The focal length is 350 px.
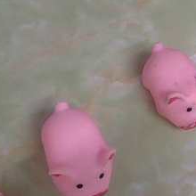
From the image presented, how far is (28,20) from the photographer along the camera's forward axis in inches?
8.87

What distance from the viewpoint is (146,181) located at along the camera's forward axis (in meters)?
0.188

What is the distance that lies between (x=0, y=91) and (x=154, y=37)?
10.1 centimetres

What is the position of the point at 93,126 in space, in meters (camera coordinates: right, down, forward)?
(-0.002, 0.014, 0.176)

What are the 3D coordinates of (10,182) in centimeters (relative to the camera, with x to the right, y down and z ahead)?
(-4.4, 4.3, 18.4)

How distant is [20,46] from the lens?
0.217m

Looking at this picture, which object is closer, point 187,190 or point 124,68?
point 187,190

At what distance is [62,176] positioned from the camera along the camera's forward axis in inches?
6.45

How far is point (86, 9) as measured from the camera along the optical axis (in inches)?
9.15

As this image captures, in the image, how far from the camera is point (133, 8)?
9.26 inches

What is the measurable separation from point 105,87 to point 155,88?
0.104 feet

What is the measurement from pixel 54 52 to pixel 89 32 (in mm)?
26

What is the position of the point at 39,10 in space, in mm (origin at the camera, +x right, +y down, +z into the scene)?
(-37, -56, 229)

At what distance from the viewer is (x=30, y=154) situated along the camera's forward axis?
0.191 metres

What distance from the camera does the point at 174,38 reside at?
22.7 cm

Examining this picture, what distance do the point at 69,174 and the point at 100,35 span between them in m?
0.099

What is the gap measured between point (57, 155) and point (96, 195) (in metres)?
0.027

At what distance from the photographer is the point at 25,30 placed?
222 mm
